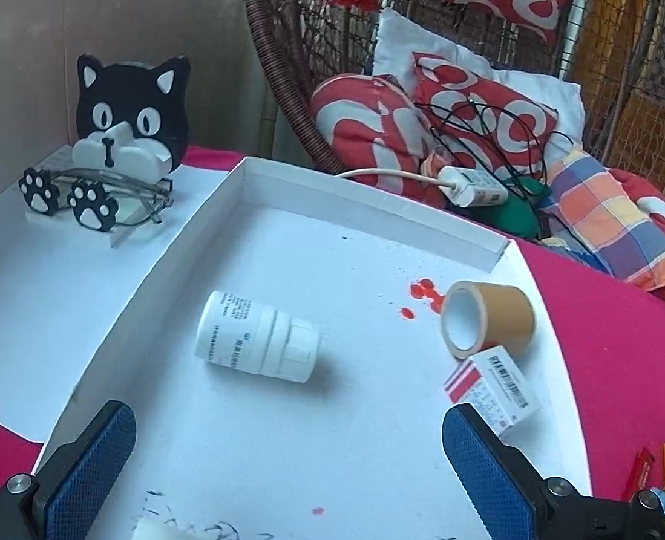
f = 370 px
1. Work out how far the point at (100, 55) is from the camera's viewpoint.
33.1 centimeters.
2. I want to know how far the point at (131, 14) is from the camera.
35.9 centimeters.
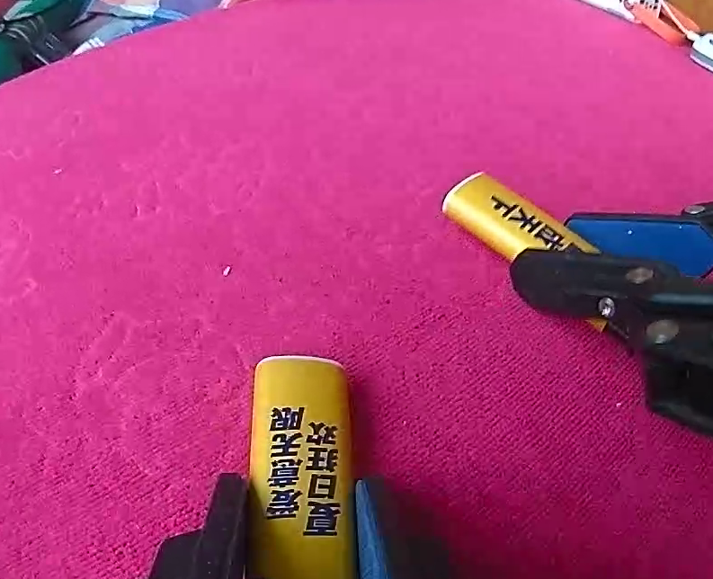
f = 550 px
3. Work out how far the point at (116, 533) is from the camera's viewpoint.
11.3 centimeters.
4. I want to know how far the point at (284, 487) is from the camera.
11.1 centimeters.
